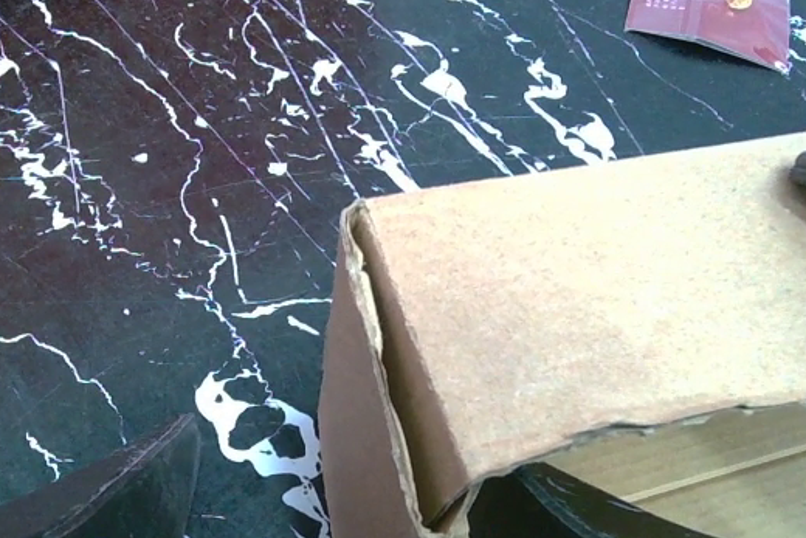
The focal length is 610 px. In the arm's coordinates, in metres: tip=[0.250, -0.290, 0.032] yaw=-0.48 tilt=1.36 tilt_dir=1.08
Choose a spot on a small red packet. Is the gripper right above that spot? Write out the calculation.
Small red packet: pixel (730, 16)
Going straight down, the gripper lands at: (324, 434)
Error right in the picture ≈ 0.175 m
Error up in the picture ≈ 0.204 m
Picture right, in the arm's axes = (cos(yaw), sin(yaw)) = (cos(-0.48), sin(-0.48)) = (0.887, -0.462)
Picture up, in the arm's axes = (-sin(yaw), cos(yaw)) = (0.462, 0.887)
Move = error right × picture right + error up × picture up = 0.175 × (0.887, -0.462) + 0.204 × (0.462, 0.887) = (0.249, 0.100) m
Goal = tip + move = (0.250, -0.290) + (0.249, 0.100) = (0.499, -0.190) m
Length of the move = √(0.249² + 0.100²) = 0.268 m
Lined up (within 0.02 m)? 0.268 ≥ 0.02, so no
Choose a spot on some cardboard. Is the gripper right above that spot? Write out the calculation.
Cardboard: pixel (527, 318)
Going straight down, the gripper lands at: (324, 434)
Error right in the picture ≈ 0.024 m
Error up in the picture ≈ -0.010 m (measured in the arm's xy plane; from this camera angle, the point appears above the landing spot)
Picture right, in the arm's axes = (cos(yaw), sin(yaw)) = (cos(-0.48), sin(-0.48)) = (0.887, -0.462)
Picture up, in the arm's axes = (-sin(yaw), cos(yaw)) = (0.462, 0.887)
Move = error right × picture right + error up × picture up = 0.024 × (0.887, -0.462) + (-0.010) × (0.462, 0.887) = (0.017, -0.020) m
Goal = tip + move = (0.250, -0.290) + (0.017, -0.020) = (0.267, -0.310) m
Length of the move = √(0.017² + (-0.020)²) = 0.026 m
Lined up (within 0.02 m)? 0.026 ≥ 0.02, so no
